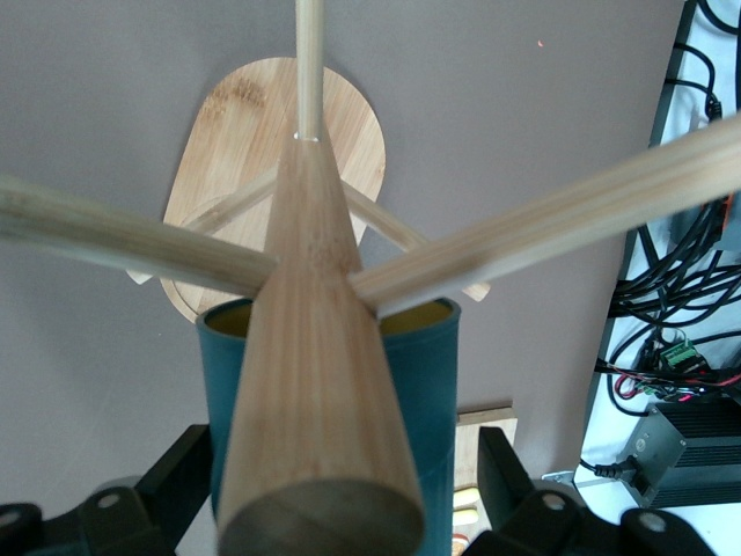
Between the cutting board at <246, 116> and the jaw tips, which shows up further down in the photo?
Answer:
The jaw tips
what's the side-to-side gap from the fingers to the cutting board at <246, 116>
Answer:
Left: 7.2 cm
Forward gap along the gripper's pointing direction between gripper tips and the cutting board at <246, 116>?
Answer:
13.6 cm
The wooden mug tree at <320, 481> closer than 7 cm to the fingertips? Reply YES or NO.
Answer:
NO
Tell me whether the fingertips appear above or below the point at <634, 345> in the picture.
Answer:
Below
